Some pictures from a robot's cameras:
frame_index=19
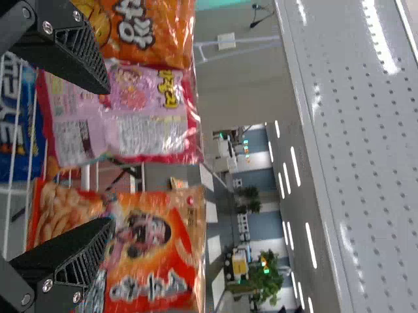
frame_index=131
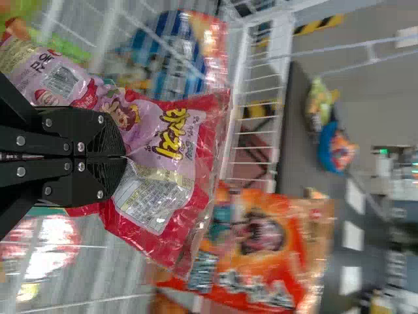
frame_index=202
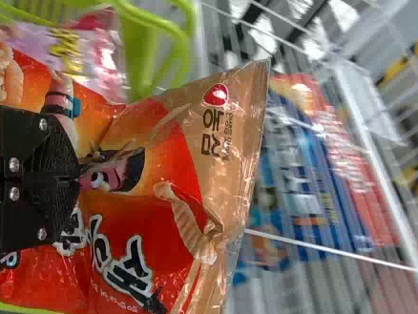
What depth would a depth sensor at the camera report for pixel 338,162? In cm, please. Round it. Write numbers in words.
Forty-seven centimetres
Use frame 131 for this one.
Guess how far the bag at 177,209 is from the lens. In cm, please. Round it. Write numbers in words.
Nineteen centimetres
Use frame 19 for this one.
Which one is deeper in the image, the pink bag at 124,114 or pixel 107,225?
The pink bag at 124,114
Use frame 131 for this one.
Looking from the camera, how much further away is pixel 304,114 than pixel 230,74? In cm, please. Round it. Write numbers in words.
Eighty-one centimetres
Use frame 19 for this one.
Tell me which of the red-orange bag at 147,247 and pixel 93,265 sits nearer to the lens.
Pixel 93,265
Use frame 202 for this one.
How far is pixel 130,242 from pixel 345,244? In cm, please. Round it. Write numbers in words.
Thirty-two centimetres
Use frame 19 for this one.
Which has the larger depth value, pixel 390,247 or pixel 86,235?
Pixel 390,247
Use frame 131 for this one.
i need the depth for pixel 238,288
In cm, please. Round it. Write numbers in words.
Thirty-one centimetres
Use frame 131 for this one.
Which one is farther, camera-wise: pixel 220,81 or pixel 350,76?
Pixel 350,76
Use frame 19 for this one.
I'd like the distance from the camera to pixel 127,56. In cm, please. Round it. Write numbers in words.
Thirty-seven centimetres
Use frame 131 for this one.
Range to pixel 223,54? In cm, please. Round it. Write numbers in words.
Forty-eight centimetres
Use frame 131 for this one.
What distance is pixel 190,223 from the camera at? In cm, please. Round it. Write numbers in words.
Nineteen centimetres
